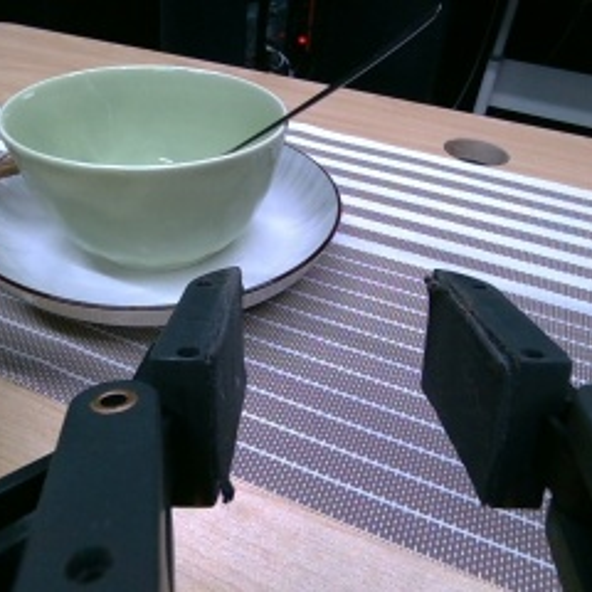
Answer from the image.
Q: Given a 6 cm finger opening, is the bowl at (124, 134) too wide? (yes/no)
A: yes
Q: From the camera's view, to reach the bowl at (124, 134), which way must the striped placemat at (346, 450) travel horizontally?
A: left
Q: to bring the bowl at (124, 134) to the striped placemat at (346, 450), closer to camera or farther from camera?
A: closer
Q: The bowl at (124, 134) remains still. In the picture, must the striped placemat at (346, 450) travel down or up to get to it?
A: up
